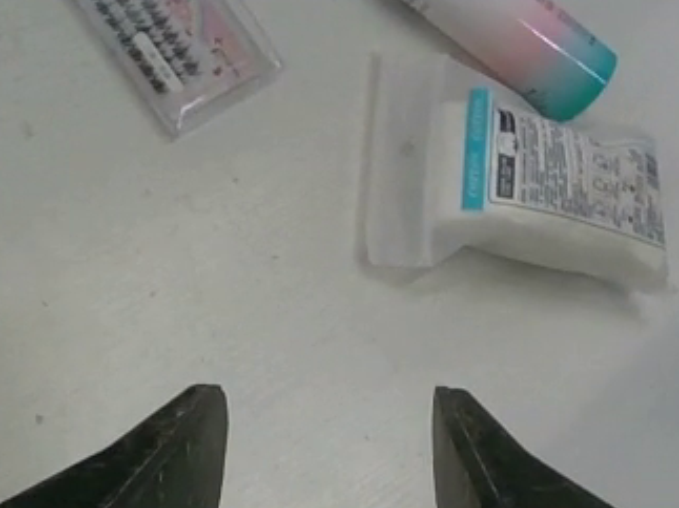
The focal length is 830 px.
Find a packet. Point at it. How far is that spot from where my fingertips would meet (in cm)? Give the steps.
Where the fingertips would meet: pixel (326, 405), depth ≈ 14.9 cm
Packet: pixel (471, 168), depth ≈ 38.0 cm
Forward = object depth − fingertip depth = 38.0 − 14.9 = 23.1 cm
Right of the fingertips ≈ 5.8 cm
Down from the fingertips ≈ -8.3 cm
Distance = √(forward² + right² + down²) = √(23.1² + 5.8² + (-8.3)²) = 25.2 cm
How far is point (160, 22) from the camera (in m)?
0.370
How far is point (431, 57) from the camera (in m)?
0.419
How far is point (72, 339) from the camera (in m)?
0.334
